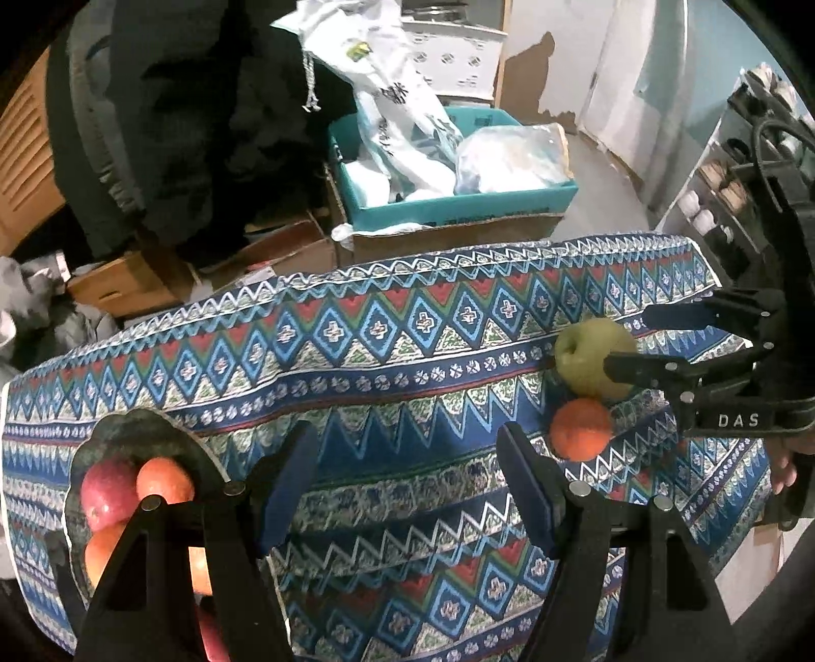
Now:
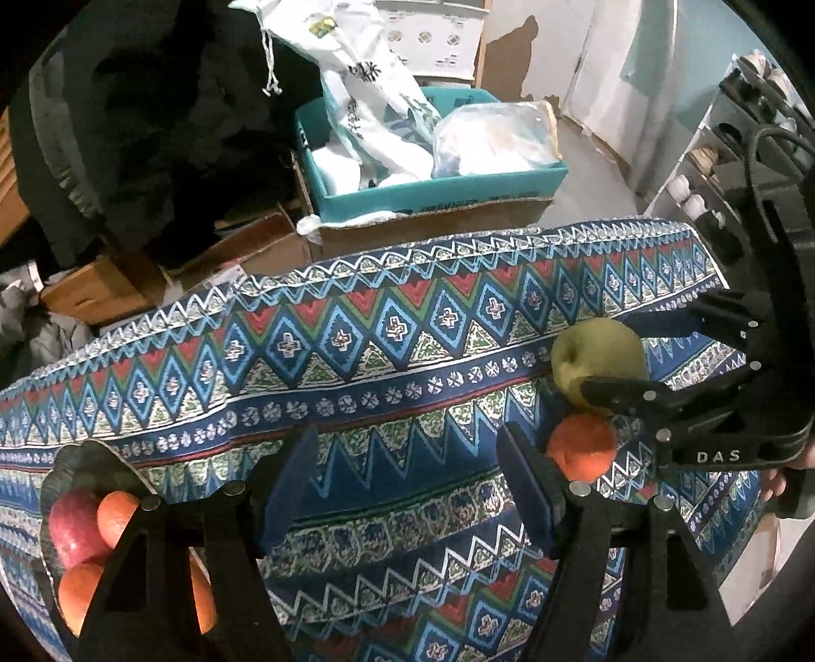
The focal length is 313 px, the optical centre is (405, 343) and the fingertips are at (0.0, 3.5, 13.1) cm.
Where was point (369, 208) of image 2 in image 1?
[397, 220]
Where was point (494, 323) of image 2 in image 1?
[507, 321]
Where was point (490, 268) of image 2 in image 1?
[504, 274]
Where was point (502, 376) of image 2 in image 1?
[513, 366]
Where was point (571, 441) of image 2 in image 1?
[571, 421]
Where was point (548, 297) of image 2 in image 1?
[554, 301]
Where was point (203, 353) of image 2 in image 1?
[252, 337]
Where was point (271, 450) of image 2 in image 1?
[316, 418]
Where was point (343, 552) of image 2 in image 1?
[373, 508]
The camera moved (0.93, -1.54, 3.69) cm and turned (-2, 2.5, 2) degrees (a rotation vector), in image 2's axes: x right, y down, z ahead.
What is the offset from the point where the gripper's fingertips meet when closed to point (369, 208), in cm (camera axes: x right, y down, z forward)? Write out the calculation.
In image 1: (397, 220)
Lens distortion: too large to triangulate
Depth: about 31.1 cm
Right of the camera: about -3.9 cm
Down from the camera: about -14.4 cm
Offset = (right, down, depth) - fingertips = (-3.9, -14.4, 31.1) - (0.0, 3.5, 13.1) = (-3.9, -17.9, 18.0) cm
Is that point where the fingertips would close? no
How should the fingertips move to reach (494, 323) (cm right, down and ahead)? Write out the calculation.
In image 1: (507, 321)
Lens distortion: small
Corrected for the turn = (507, 321) rotated by (2, -2.5, -2) degrees = (491, 307)
Parallax in y = 307 - 323 = -16 px
Pixels from centre = 307 - 343 = -36 px
Depth = (focal length * move down - pixels from centre * move ahead) / parallax = (313 * (-1.54) - (-36) * 3.69) / (-16) = (-482.02 - (-132.84)) / (-16) = -349.18 / (-16) = 21.8 cm
Right of the camera: about 6.4 cm
Down from the camera: about -1.5 cm
Offset = (right, down, depth) - fingertips = (6.4, -1.5, 21.8) - (0.0, 3.5, 13.1) = (6.4, -5.0, 8.7) cm
Is that point where the fingertips would close? no
